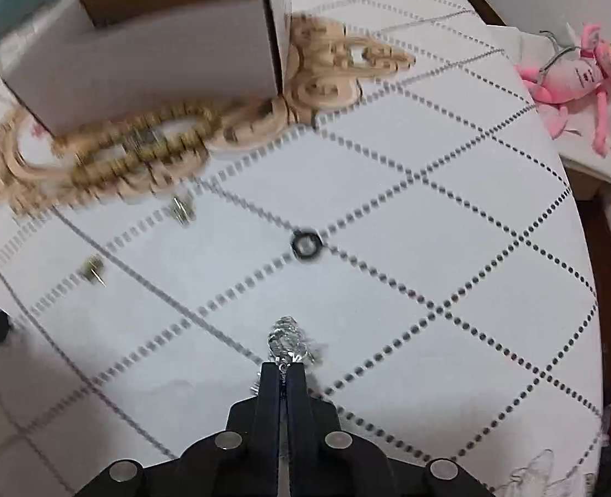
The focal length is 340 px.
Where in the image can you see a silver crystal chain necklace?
(287, 340)

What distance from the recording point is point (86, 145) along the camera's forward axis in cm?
18.4

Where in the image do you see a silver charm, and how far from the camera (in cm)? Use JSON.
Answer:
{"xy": [136, 147], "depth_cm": 17.5}

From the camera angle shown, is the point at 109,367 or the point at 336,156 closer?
the point at 109,367

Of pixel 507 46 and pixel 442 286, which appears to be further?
pixel 507 46

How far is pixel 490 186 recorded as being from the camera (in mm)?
160

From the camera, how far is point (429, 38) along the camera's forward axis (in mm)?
214

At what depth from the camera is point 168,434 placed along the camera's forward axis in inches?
4.67

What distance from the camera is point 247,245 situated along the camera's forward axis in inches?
5.94

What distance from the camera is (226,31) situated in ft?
0.460

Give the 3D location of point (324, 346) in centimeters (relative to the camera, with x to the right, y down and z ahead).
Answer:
(0.8, 3.9, 13.2)

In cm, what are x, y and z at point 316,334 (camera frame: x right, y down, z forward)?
(0.5, 3.5, 13.4)

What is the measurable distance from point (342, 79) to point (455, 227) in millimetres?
113

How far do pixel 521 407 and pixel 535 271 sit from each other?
6.6 cm

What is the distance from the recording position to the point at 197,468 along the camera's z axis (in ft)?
0.182

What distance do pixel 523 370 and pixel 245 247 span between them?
5.50 inches

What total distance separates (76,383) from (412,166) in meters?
0.200

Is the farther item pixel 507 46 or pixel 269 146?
pixel 507 46

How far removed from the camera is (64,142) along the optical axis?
7.47 inches
